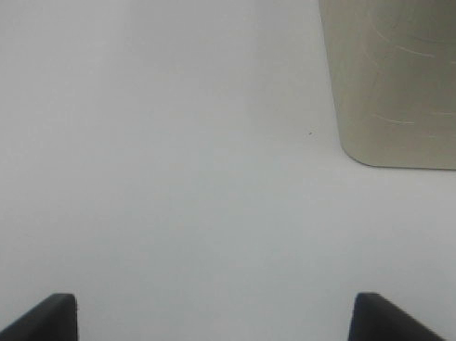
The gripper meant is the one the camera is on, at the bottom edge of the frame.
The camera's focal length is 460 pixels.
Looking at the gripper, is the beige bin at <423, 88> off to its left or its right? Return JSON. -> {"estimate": "right"}
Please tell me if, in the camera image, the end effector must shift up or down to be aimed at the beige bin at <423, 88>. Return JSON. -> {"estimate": "up"}
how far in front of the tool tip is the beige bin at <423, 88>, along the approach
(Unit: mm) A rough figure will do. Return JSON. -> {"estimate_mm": 246}
